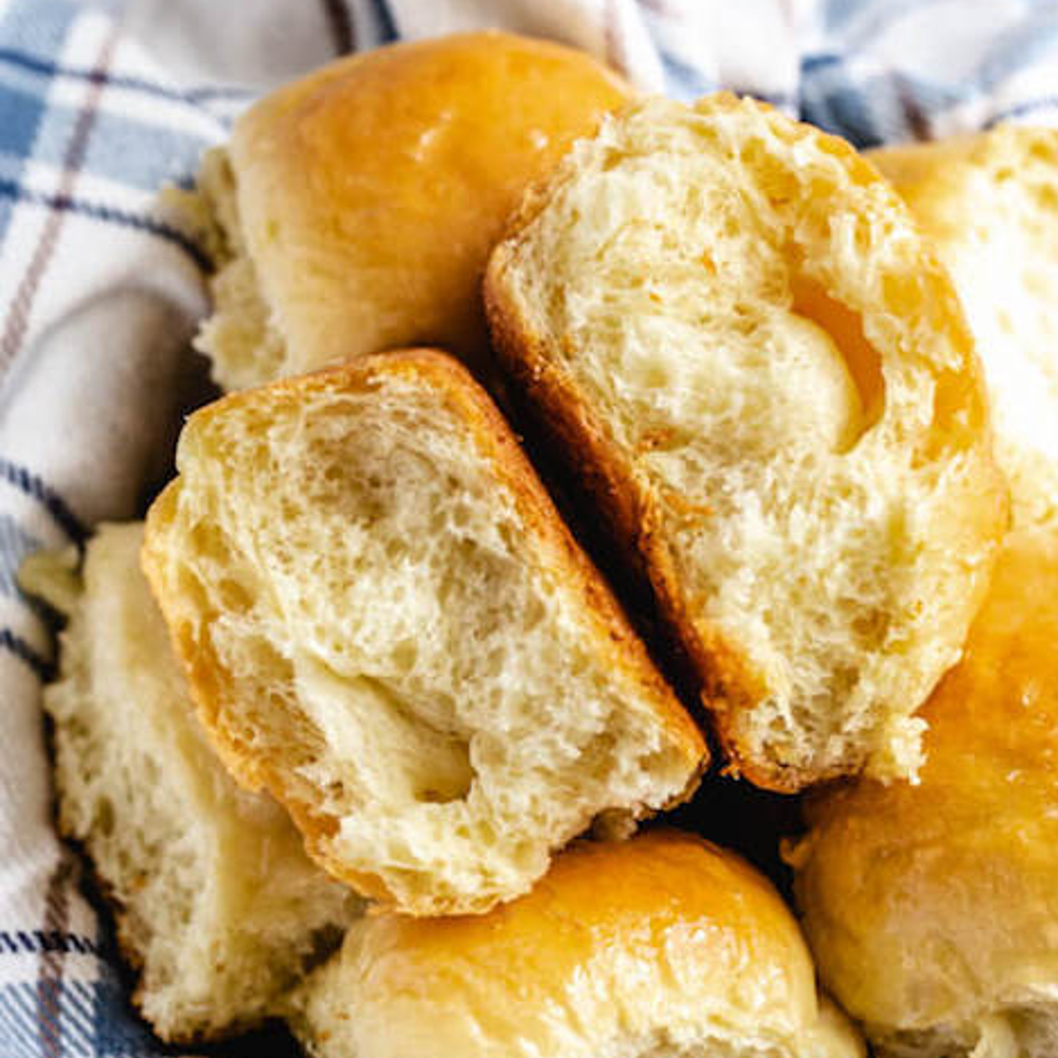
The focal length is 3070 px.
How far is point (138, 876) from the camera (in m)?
0.370
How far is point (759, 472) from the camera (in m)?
0.321
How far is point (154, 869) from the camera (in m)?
0.367
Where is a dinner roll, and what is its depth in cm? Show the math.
Location: (763, 416)
Edge pixels: (641, 104), (898, 768)
Apparent size = √((898 − 641)² + (768 − 104)²) = 712 px
Actual size ≈ 7.5 cm
Distance from the camera = focal length × actual size ÷ apparent size = 3070 × 7.5 ÷ 712 = 32.3 cm
